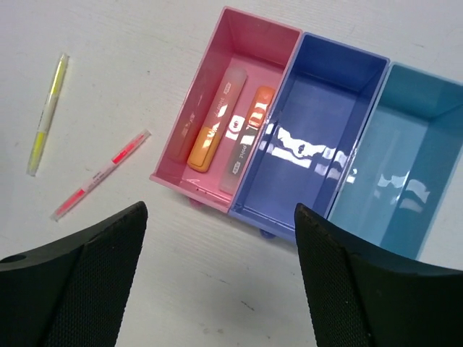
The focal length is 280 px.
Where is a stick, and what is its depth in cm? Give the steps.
Position in the image: (47, 114)
Opposite edges: (30, 175), (65, 53)
Span in pixels = √((65 − 30)² + (175 − 53)²) = 127 px
Real span ≈ 15.6 cm
Depth = focal length × real span / span in pixels = 280 × 15.6 / 127 = 34.4 cm
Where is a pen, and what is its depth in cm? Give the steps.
Position in the image: (101, 173)
Opposite edges: (53, 219), (148, 131)
Span in pixels = √((148 − 53)² + (219 − 131)²) = 129 px
Real span ≈ 15.5 cm
Depth = focal length × real span / span in pixels = 280 × 15.5 / 129 = 33.6 cm
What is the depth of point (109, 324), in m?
0.11
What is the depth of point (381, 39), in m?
0.30
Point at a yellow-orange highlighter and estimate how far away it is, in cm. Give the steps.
Position in the image: (215, 119)
Opposite edges: (195, 170), (239, 68)
Span in pixels = √((239 − 195)² + (170 − 68)²) = 111 px
Real span ≈ 11.9 cm
Depth = focal length × real span / span in pixels = 280 × 11.9 / 111 = 30.0 cm
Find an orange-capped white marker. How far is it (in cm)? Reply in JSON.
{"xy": [247, 139], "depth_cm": 29.2}
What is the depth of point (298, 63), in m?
0.27
